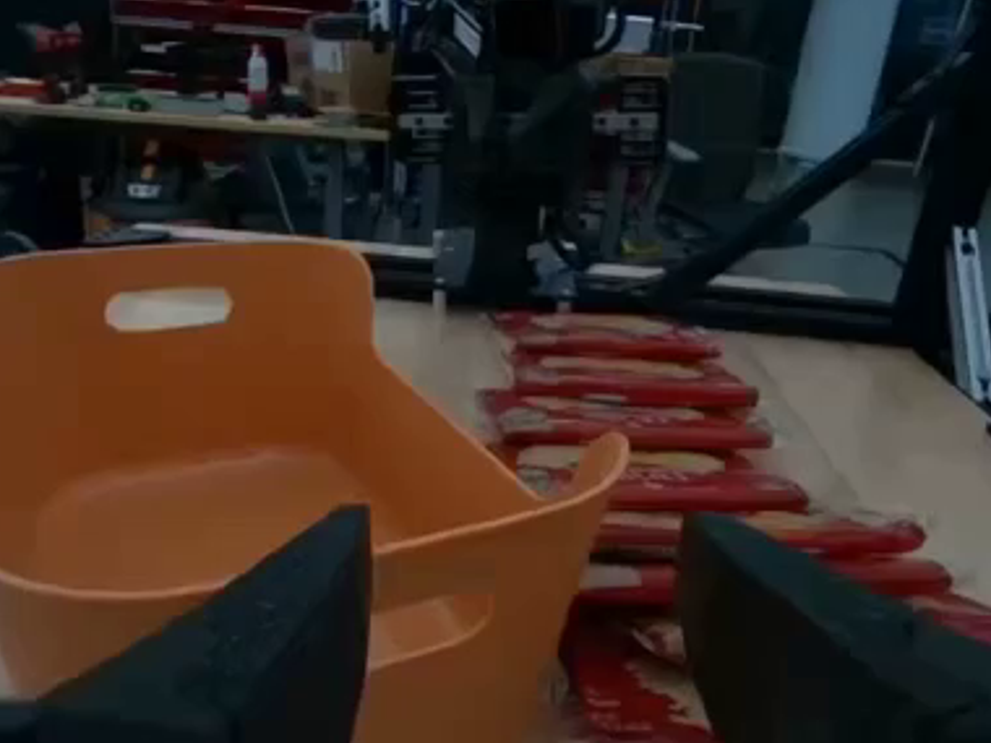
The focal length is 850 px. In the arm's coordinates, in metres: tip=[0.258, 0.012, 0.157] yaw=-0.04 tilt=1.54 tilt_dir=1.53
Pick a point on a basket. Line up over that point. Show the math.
Basket: at (183, 410)
Spot straight below the gripper: below the picture
Offset right in the picture ≈ -0.147 m
Offset up in the picture ≈ 0.313 m
Picture right, in the arm's axes = (cos(yaw), sin(yaw)) = (cos(-0.04), sin(-0.04)) = (0.999, -0.040)
Picture up, in the arm's axes = (-sin(yaw), cos(yaw)) = (0.040, 0.999)
Move = offset right × picture right + offset up × picture up = -0.147 × (0.999, -0.040) + 0.313 × (0.040, 0.999) = (-0.134, 0.319) m
Goal = tip + move = (0.258, 0.012) + (-0.134, 0.319) = (0.124, 0.331) m
Distance to move = √((-0.134)² + 0.319²) = 0.346 m
Lined up already (within 0.02 m)? 0.346 ≥ 0.02, so no
